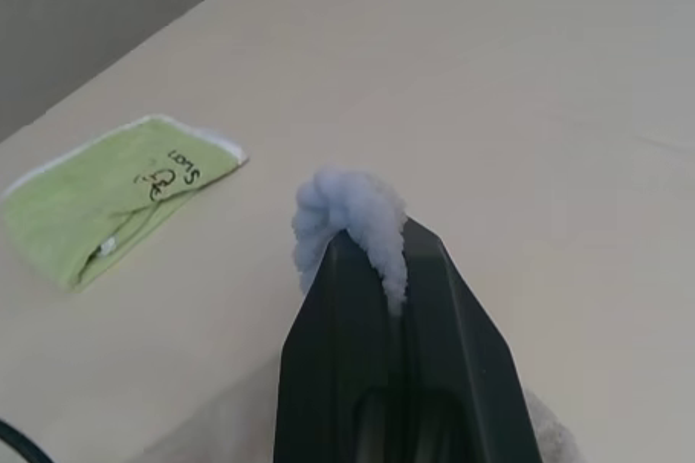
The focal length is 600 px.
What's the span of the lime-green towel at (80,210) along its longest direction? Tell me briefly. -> Estimated 16.6 centimeters.
